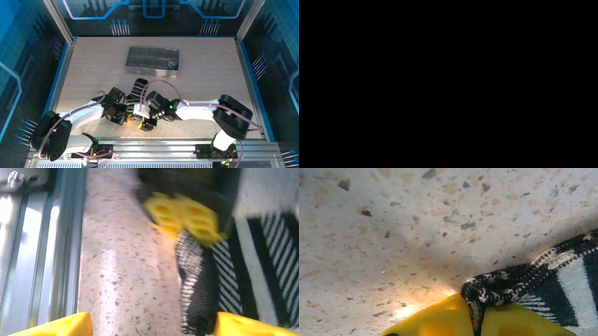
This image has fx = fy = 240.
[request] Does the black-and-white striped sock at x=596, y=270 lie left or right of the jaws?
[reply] right
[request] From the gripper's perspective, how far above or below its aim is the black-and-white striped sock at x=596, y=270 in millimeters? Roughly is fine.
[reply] 18 up
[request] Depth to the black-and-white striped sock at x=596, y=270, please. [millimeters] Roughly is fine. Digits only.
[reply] 85
